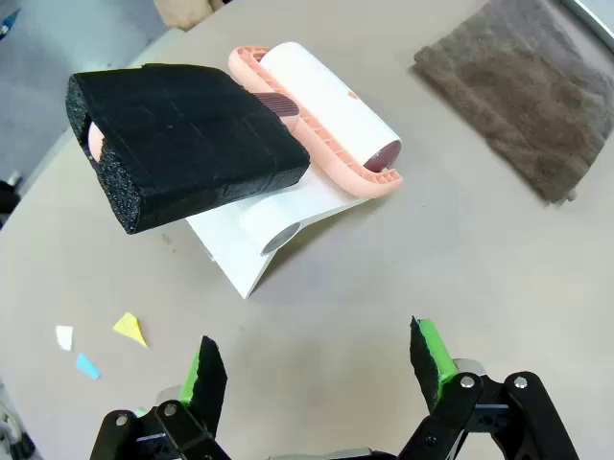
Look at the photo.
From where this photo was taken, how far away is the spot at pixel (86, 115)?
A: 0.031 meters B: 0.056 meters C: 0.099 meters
C: 0.099 meters
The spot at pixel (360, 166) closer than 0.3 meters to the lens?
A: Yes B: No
A: Yes
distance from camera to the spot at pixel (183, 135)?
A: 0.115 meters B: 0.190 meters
A: 0.115 meters
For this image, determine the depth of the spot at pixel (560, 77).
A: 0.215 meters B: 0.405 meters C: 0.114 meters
A: 0.215 meters
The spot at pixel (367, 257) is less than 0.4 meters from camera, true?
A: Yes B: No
A: Yes
